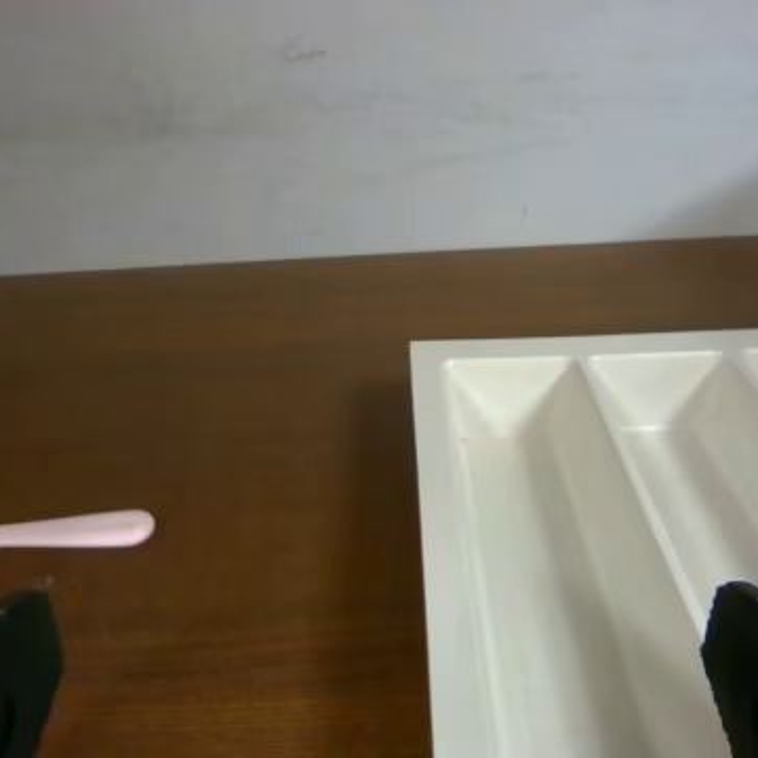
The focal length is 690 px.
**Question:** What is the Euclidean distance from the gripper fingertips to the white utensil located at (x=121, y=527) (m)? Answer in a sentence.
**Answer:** The distance separating the white utensil from the fingertips is 0.282 m.

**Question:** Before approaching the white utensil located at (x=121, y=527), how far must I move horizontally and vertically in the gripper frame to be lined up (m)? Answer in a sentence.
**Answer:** The alignment correction needed for the white utensil located at (x=121, y=527) in the gripper's own frame is 0.133 m left and 0.143 m down.

